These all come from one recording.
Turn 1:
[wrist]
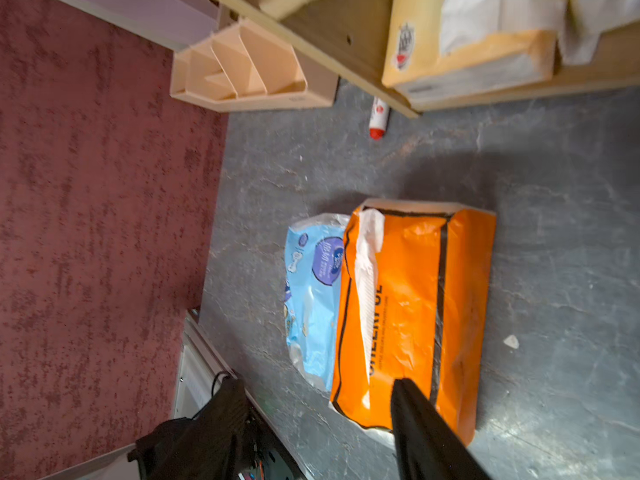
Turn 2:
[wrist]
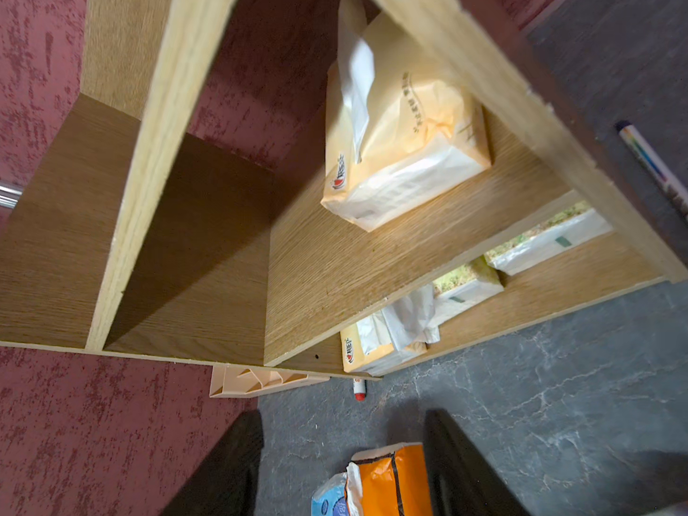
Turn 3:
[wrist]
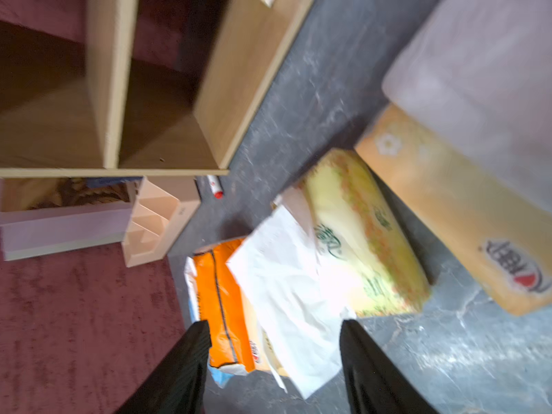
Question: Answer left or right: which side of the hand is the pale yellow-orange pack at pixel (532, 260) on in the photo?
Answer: right

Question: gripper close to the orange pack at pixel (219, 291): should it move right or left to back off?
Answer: right

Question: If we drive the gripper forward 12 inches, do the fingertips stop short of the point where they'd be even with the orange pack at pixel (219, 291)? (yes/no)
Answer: no

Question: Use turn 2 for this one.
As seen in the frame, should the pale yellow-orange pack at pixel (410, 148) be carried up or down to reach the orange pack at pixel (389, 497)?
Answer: down

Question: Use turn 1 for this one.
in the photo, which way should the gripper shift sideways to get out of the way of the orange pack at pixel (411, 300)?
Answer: left

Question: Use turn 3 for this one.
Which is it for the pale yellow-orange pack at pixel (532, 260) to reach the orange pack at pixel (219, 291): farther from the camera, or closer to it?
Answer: farther

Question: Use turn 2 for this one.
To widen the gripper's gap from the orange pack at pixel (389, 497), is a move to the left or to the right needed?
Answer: left

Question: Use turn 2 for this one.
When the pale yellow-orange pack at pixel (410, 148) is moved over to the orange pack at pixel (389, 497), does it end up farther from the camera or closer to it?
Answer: farther

